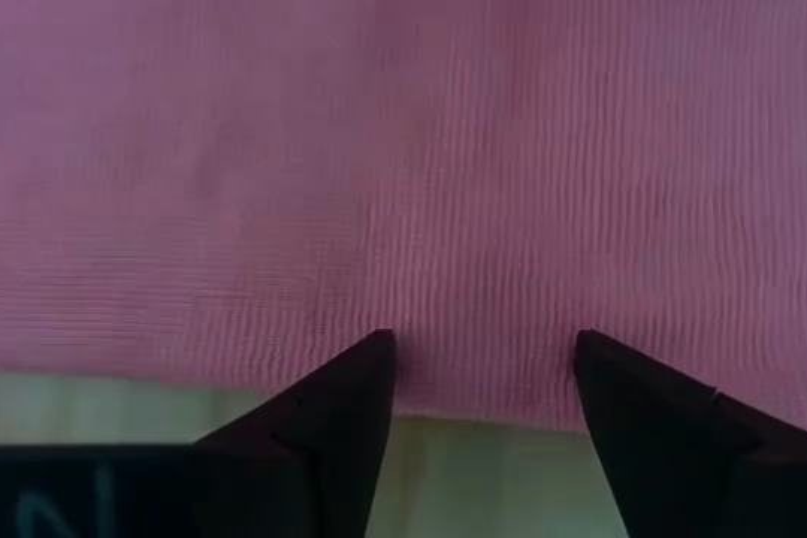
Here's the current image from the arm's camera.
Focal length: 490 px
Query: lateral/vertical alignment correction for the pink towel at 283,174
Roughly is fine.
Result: 5cm left and 4cm up
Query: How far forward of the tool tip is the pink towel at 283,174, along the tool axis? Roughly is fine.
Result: 2cm
